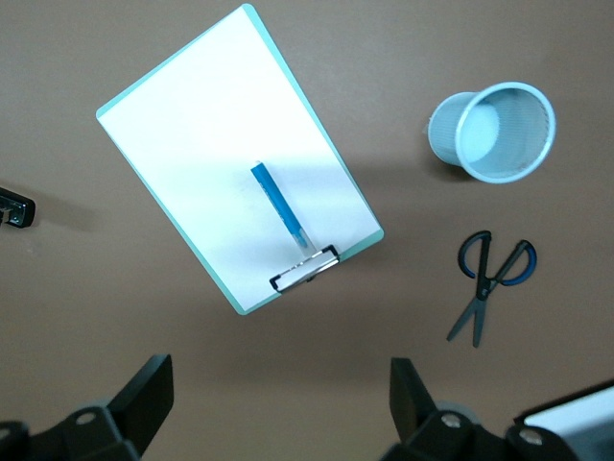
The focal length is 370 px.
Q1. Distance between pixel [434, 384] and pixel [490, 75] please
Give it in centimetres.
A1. 40.9 cm

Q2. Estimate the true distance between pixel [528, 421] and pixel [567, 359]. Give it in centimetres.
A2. About 10.2 cm apart.

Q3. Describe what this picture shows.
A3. A clipboard with white paper and a blue marker on it lies on a brown surface beside a light blue mesh cup and a pair of scissors, with black gripper fingers at the bottom edge.

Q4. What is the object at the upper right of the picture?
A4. A light blue mesh cup.

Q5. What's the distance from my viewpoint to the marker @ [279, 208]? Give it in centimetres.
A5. Maybe 44.7 cm.

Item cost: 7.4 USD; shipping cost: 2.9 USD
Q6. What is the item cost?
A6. The item cost is 7.4 USD.

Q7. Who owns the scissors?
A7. Can't tell from the photo.

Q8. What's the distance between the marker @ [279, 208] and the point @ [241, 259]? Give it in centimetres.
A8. They're about 8.9 cm apart.

